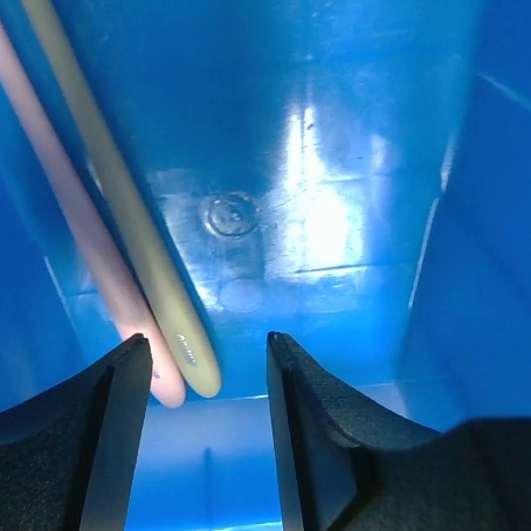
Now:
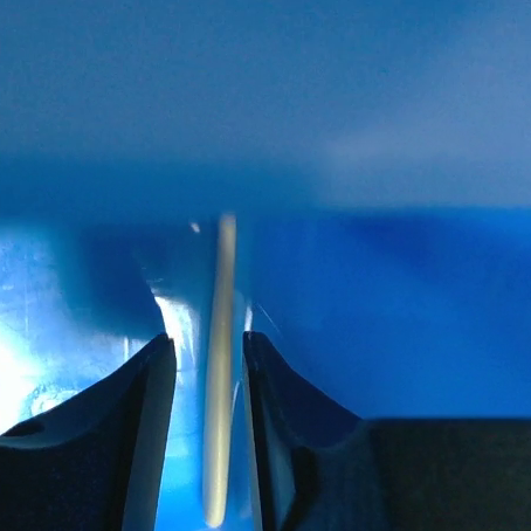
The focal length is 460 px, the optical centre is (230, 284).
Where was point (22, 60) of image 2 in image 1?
out of view
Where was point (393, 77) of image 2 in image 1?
out of view
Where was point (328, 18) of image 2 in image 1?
out of view
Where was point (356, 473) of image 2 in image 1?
on the gripper
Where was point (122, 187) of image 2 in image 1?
out of view
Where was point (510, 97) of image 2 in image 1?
out of view
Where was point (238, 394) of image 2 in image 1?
[436, 214]
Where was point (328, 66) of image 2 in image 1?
out of view
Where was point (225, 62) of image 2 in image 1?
out of view
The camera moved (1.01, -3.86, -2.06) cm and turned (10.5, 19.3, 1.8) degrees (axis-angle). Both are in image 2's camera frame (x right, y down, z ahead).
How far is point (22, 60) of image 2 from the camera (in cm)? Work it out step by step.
Match in image 1: out of view, so can't triangulate
Depth by eye ≈ 10.2 cm
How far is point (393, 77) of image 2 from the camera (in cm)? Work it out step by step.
Match in image 1: out of view, so can't triangulate
Depth by eye ≈ 13.6 cm
